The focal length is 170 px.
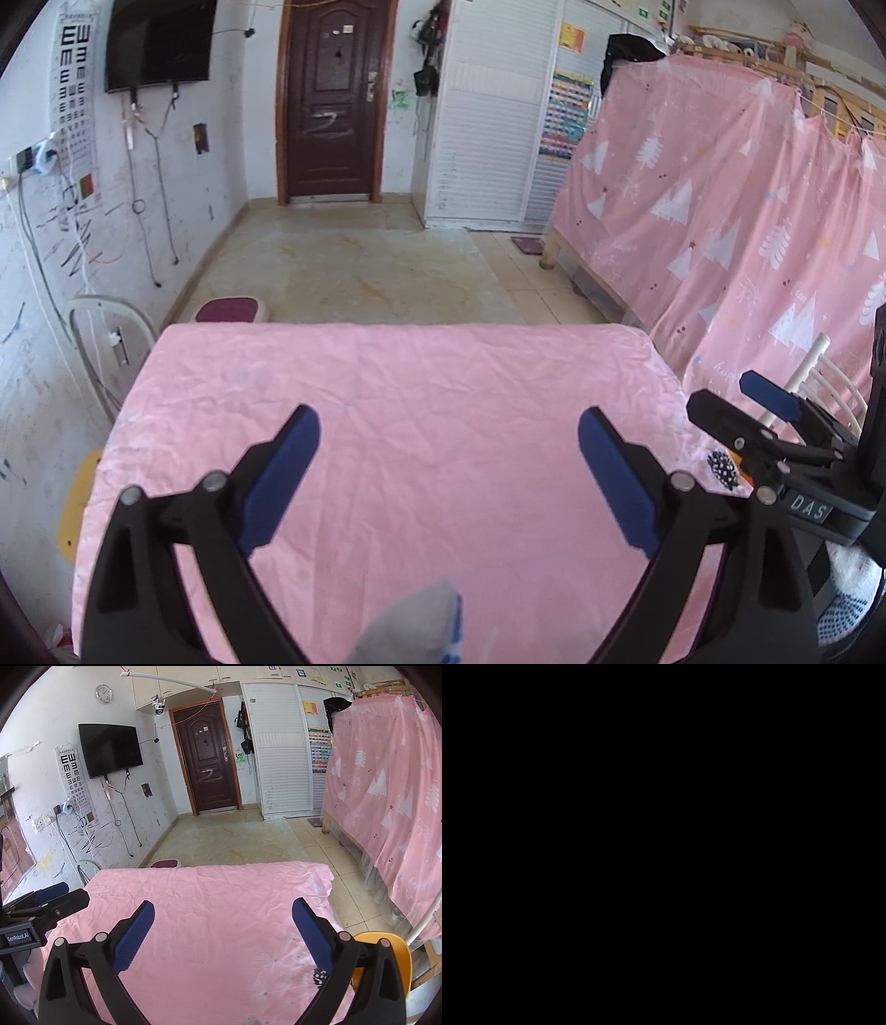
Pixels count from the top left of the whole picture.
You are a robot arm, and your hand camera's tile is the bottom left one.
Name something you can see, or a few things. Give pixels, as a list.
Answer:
- yellow chair (403,961)

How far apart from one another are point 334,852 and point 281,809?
1067mm

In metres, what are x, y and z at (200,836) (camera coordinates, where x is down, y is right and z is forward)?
(-0.235, -0.282, 2.245)

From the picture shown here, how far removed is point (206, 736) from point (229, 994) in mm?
2994

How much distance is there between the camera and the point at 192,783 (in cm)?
272.9

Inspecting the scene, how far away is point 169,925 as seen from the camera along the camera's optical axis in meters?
0.24

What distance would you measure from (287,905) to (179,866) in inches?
54.72

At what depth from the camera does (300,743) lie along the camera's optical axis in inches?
66.80

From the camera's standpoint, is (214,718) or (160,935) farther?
(214,718)

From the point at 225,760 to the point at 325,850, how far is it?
2.05 meters

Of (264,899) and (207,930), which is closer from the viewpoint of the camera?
(207,930)

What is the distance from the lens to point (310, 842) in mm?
1674

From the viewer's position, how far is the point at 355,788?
102.7 cm

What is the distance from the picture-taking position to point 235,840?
200.5 centimetres

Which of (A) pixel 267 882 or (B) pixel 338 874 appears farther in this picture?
(B) pixel 338 874

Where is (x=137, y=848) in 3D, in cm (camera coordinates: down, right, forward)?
(-6.1, -94.0, 171.2)

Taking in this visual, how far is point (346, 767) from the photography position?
1094mm

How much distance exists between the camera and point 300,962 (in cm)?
15.2
